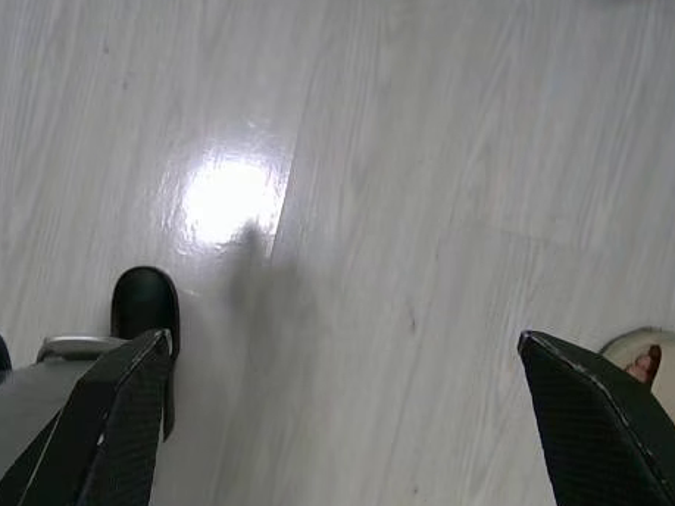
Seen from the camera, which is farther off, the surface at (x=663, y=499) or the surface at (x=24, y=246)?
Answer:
the surface at (x=24, y=246)
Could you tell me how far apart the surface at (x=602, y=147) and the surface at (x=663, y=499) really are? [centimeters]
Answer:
67.7 cm
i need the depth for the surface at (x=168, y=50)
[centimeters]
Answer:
60.4 cm
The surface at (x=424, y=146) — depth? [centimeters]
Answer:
65.1 cm
